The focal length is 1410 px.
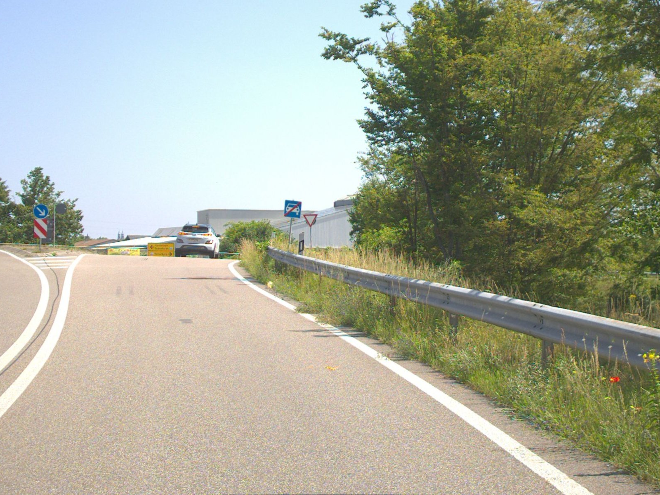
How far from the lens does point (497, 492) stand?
8035 mm

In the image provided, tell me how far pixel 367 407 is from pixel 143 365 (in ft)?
13.6

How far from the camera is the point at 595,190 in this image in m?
31.6

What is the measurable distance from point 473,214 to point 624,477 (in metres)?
26.5

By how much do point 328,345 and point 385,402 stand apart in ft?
18.3

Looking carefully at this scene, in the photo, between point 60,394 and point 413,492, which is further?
point 60,394

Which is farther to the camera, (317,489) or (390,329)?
(390,329)

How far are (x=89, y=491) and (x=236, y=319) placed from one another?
13813 millimetres

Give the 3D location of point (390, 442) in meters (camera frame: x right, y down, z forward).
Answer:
(0.43, 1.35, 9.90)

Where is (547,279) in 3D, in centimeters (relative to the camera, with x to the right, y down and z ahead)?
(504, 73, 3281)

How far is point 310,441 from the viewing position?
1001 cm

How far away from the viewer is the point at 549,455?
9276mm

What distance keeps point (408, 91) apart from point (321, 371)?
2258 cm

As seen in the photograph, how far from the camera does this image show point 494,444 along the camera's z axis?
981cm

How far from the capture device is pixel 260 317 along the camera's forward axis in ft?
72.8

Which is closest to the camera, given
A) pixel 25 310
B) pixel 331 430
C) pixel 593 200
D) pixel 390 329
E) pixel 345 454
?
pixel 345 454

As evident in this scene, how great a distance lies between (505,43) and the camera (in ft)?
111

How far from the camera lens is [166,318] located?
22.0 meters

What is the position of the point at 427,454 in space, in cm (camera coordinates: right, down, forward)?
(64, 135, 930)

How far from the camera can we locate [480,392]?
12569mm

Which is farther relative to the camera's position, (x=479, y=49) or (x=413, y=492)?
(x=479, y=49)

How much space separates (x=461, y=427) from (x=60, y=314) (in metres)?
13.6

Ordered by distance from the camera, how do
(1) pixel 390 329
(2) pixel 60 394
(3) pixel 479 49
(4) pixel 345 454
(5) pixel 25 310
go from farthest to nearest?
(3) pixel 479 49, (5) pixel 25 310, (1) pixel 390 329, (2) pixel 60 394, (4) pixel 345 454
